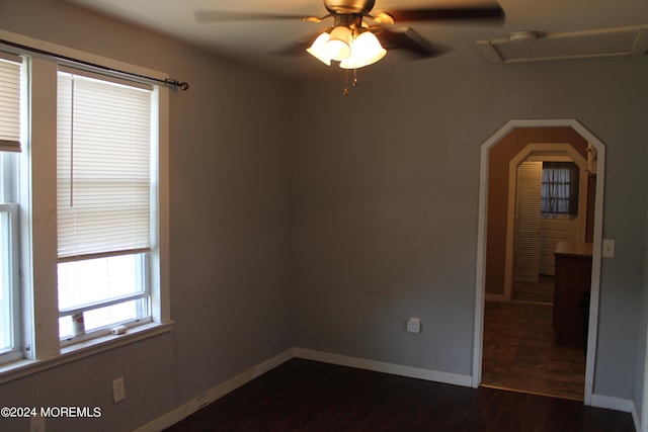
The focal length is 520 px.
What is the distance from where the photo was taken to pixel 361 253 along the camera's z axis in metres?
4.27

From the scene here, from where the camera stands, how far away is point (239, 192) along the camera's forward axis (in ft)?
12.5

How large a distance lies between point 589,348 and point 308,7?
290 centimetres

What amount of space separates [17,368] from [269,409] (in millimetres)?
1651

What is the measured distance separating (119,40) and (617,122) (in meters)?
3.16

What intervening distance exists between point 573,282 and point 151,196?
400cm

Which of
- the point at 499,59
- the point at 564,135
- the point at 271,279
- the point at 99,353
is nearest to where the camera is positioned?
the point at 99,353

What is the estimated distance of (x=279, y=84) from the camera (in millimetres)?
4254

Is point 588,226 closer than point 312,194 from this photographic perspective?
No

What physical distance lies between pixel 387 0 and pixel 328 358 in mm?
3006

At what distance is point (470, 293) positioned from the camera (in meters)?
3.90

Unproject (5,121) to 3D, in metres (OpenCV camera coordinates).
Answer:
(-1.44, -0.43, 2.33)

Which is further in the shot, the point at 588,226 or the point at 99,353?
the point at 588,226

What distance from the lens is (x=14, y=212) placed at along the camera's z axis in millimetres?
2424

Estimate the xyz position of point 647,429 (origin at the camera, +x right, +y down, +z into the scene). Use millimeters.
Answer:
(1667, 1101, 2660)

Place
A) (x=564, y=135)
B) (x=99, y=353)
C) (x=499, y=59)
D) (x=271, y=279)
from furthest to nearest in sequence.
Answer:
(x=564, y=135)
(x=271, y=279)
(x=499, y=59)
(x=99, y=353)

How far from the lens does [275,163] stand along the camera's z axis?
4250 millimetres

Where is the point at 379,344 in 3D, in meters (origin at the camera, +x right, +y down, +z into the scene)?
(0.45, 1.06, 4.24)

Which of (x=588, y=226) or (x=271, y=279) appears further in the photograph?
(x=588, y=226)

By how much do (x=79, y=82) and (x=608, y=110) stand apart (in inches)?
129

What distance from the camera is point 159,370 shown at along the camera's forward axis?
10.3 ft

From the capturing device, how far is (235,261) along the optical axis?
380 centimetres

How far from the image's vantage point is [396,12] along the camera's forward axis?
261 cm
